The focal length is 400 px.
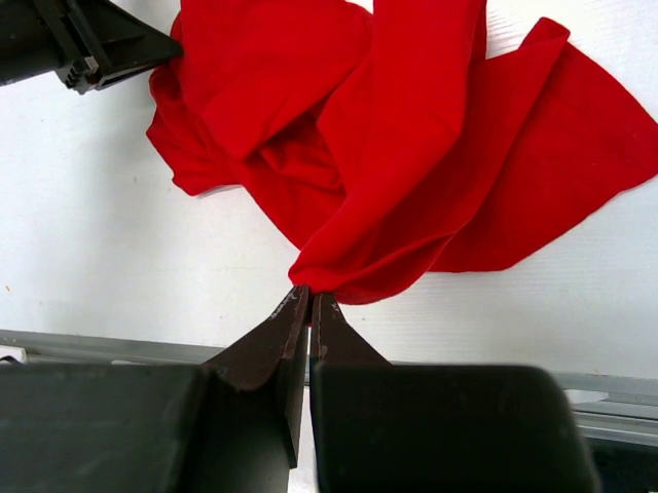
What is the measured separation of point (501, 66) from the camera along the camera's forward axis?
28.5 cm

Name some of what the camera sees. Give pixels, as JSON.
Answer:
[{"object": "red fabric", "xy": [411, 134]}]

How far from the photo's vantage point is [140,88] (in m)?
0.442

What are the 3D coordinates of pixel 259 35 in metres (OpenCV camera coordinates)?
(-0.061, -0.190, 0.350)

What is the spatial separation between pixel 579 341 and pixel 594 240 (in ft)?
0.265

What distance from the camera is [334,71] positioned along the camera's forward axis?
0.326 m

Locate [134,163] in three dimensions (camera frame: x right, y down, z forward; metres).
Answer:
(-0.228, -0.104, 0.467)

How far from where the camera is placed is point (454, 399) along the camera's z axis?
3.3 centimetres

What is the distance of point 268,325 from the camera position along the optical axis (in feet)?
0.337

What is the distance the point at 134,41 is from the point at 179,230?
192mm

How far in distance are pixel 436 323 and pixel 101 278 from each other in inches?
17.03

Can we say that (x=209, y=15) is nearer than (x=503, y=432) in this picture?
No

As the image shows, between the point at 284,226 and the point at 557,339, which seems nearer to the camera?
the point at 557,339

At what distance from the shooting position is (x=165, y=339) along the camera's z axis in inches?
19.69

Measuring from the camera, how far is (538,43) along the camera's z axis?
0.914ft

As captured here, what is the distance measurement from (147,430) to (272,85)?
1.165 ft

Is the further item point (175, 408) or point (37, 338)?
point (37, 338)

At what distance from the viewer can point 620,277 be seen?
295 mm
